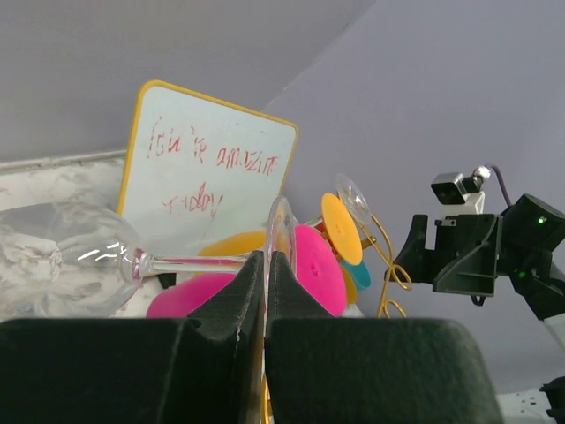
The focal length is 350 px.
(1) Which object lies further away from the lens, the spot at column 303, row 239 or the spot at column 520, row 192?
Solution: the spot at column 520, row 192
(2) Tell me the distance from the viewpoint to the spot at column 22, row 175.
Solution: 49 cm
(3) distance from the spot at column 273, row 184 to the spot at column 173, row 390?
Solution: 67 cm
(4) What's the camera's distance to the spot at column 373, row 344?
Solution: 3 cm
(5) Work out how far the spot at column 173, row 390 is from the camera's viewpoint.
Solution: 3 cm
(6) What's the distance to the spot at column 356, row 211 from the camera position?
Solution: 40 cm
